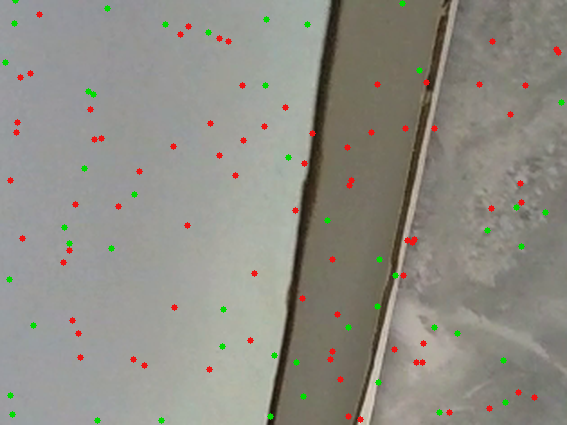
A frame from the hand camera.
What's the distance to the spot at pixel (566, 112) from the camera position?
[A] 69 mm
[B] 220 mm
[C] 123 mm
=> [C] 123 mm
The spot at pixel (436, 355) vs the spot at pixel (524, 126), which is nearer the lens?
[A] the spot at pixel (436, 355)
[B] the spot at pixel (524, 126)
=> [B] the spot at pixel (524, 126)
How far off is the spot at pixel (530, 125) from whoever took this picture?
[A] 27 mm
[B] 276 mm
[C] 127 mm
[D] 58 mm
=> [C] 127 mm
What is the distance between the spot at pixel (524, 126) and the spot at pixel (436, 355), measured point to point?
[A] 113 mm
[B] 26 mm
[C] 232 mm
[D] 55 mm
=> [D] 55 mm
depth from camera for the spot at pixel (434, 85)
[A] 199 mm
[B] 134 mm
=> [B] 134 mm
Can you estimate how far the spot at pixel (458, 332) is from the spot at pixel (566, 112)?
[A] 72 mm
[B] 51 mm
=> [B] 51 mm
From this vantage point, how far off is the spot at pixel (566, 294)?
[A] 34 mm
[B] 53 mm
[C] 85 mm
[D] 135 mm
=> [D] 135 mm
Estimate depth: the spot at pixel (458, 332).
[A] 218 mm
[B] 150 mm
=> [B] 150 mm
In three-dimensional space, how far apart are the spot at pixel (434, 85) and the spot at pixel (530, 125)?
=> 18 mm
